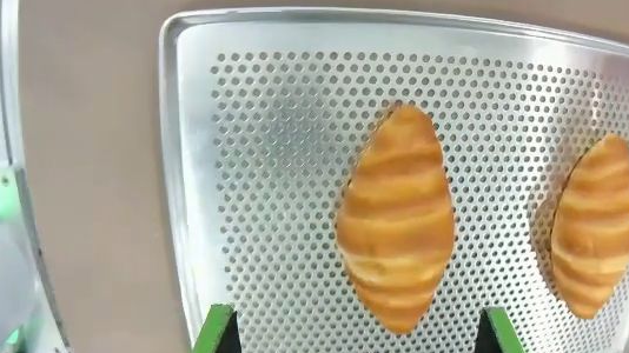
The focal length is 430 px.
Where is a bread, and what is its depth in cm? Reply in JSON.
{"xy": [395, 221], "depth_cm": 23.0}
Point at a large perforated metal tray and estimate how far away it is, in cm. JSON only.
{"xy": [277, 93], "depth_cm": 24.1}
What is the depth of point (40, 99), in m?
0.22
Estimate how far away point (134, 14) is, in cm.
21.4
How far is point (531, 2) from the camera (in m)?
0.25
